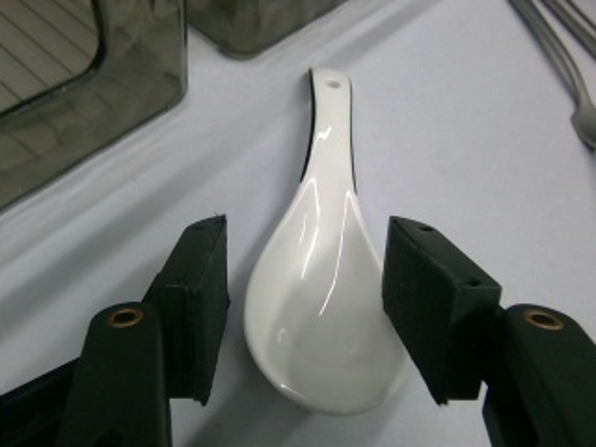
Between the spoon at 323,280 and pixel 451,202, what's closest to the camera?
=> spoon at 323,280
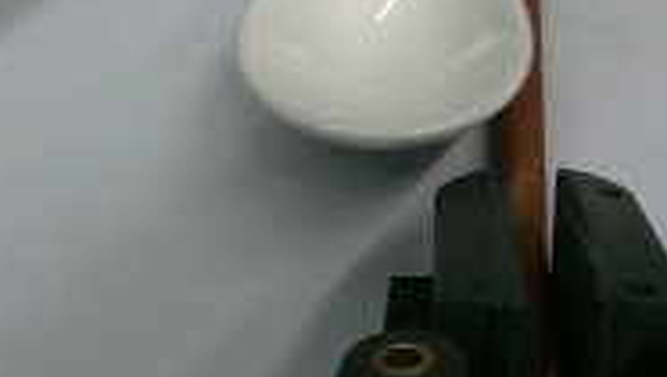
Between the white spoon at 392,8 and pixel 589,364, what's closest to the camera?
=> pixel 589,364
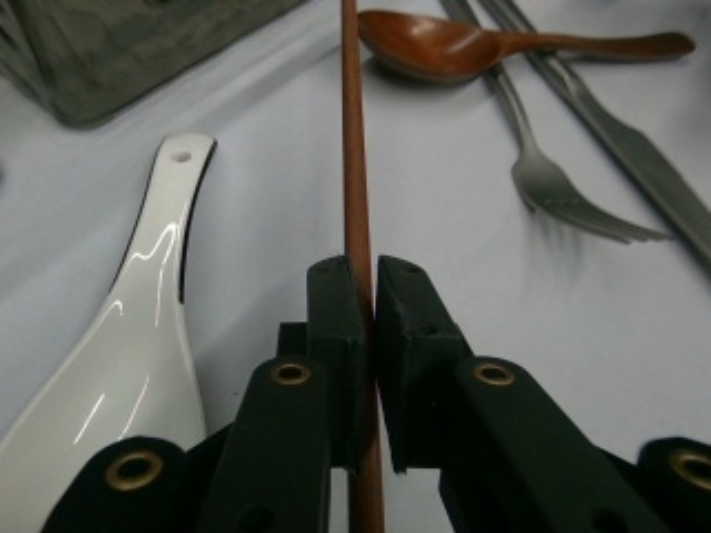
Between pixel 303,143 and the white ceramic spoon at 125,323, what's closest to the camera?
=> white ceramic spoon at 125,323
